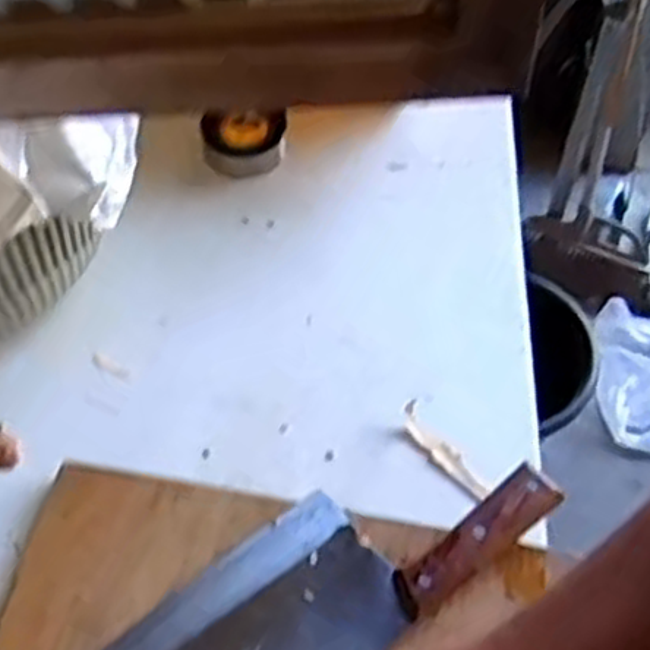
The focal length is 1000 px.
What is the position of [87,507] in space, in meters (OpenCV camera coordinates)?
(-0.149, 0.114, 0.621)

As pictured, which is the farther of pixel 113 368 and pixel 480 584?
pixel 113 368

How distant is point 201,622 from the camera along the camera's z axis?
57.2cm

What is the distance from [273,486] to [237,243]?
18.3 cm

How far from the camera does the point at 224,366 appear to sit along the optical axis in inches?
28.14

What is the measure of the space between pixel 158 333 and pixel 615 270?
114.8cm

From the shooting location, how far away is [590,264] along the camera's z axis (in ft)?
5.507

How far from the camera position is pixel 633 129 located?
176.6 centimetres

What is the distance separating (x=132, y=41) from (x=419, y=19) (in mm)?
70

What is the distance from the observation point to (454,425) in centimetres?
70.6

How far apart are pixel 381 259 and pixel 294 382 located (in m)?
0.110

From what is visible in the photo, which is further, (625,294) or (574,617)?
(625,294)

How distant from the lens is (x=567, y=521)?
1404mm

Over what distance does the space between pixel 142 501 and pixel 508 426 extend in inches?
10.13

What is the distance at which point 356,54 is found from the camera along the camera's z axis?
0.249 metres

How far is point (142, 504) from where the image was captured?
619 mm

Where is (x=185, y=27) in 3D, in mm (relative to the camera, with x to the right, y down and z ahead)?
(-34, -73, 244)

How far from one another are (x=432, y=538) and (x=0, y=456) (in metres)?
0.287

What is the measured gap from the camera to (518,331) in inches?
28.42

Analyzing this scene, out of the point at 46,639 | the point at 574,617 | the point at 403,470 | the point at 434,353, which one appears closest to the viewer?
the point at 574,617

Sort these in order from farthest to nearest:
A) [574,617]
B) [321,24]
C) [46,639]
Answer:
[46,639] > [574,617] > [321,24]

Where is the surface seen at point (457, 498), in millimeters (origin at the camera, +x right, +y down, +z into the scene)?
(85, 112, 647)

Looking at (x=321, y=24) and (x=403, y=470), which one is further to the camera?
(x=403, y=470)
